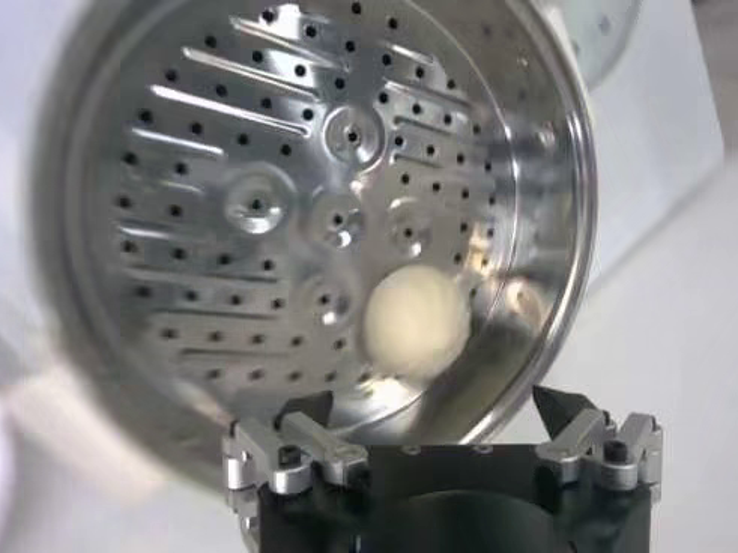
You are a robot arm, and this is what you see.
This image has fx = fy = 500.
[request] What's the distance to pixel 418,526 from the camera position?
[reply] 0.126 metres
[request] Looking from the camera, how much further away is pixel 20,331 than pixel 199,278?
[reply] 0.096 metres
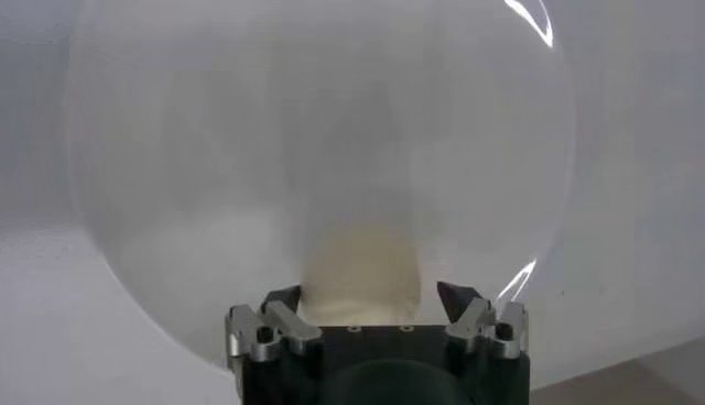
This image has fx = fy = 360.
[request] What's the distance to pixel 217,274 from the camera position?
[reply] 0.220 metres
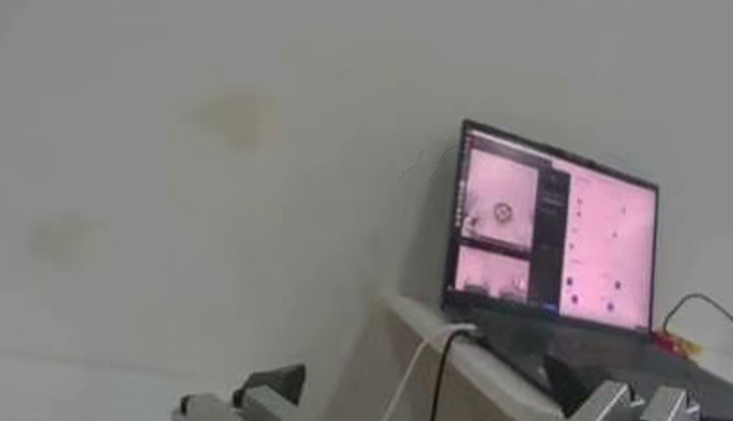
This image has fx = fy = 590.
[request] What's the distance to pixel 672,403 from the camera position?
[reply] 0.165 metres
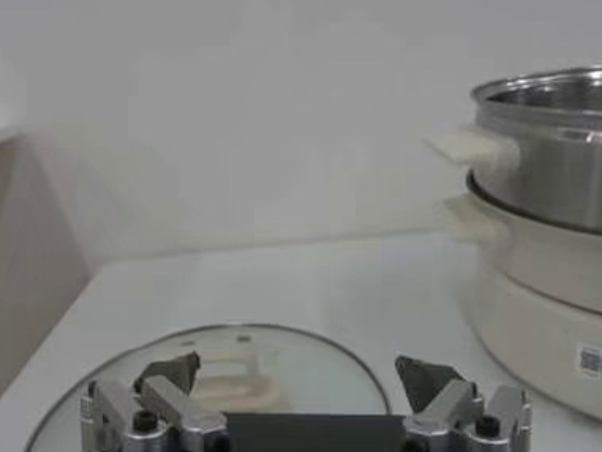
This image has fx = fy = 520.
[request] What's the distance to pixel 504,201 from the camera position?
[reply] 0.391 metres
